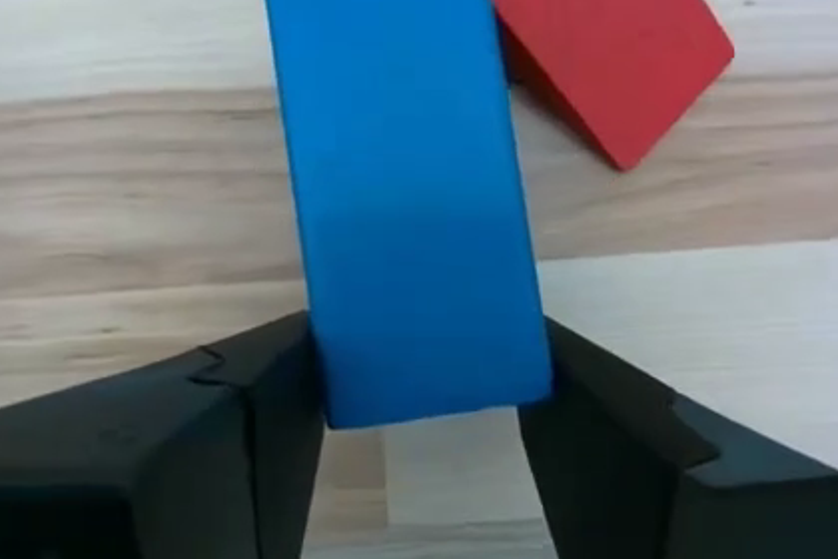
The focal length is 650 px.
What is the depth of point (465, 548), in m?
0.116
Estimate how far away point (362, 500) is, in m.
0.117
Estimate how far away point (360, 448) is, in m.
0.118
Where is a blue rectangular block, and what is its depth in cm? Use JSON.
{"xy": [427, 328], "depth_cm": 8.3}
